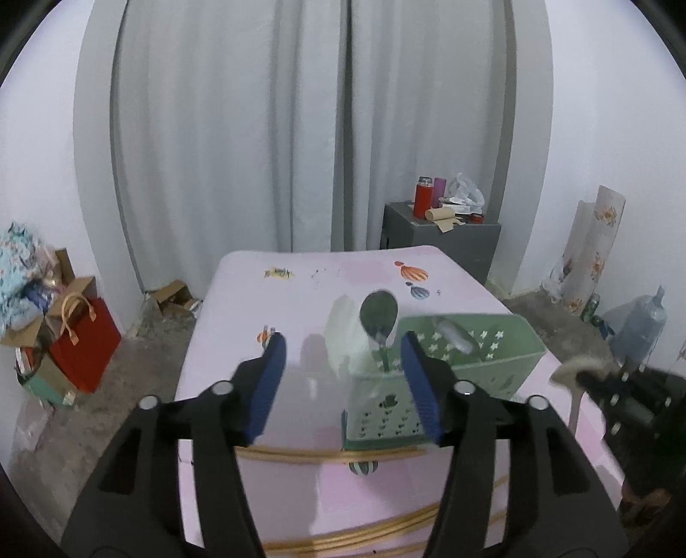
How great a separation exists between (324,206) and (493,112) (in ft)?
4.115

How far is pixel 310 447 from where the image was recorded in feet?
0.790

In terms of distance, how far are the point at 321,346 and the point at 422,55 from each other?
1.422 m

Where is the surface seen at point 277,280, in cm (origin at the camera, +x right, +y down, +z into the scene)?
(-13.6, 1.7, 52.8)

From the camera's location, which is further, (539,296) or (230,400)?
(539,296)

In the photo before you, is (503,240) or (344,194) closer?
(344,194)

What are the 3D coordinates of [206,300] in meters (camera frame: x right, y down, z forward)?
(-0.265, 0.055, 0.457)

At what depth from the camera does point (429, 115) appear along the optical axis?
3.861 feet

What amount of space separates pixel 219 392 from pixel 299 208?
1.094 metres

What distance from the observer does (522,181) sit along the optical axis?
1236mm

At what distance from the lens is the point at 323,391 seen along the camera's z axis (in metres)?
0.312

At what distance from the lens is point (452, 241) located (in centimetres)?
119.9

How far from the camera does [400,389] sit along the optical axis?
185 millimetres

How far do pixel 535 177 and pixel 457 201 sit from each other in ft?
1.728

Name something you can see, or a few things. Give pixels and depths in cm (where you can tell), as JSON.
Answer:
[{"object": "metal spoon", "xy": [380, 316]}, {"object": "water jug", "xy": [639, 326]}, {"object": "red bag", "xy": [82, 344]}, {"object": "pink tablecloth", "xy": [356, 275], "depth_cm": 57.0}, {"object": "green star-patterned utensil basket", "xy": [467, 365]}, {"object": "grey cabinet", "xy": [442, 236], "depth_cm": 116.4}]

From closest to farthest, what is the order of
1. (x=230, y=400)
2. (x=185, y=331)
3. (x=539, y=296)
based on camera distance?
(x=230, y=400) < (x=185, y=331) < (x=539, y=296)

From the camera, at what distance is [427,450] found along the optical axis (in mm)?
237

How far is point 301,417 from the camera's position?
0.902 feet
